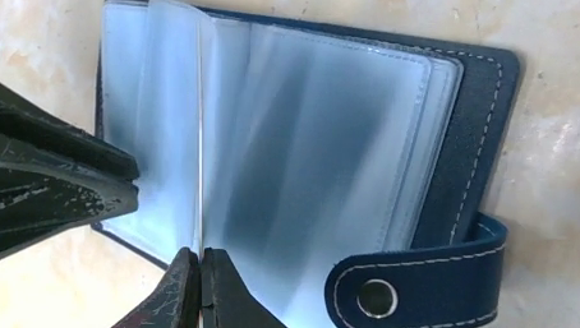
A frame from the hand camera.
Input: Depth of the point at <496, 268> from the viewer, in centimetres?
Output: ~14.1 cm
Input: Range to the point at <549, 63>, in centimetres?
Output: ~14.1 cm
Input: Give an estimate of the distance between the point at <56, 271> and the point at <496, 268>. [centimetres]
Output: ~21.6 cm
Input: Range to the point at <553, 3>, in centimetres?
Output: ~14.0 cm
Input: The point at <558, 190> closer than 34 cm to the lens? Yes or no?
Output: yes
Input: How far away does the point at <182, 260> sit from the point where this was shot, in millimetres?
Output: ~126 mm
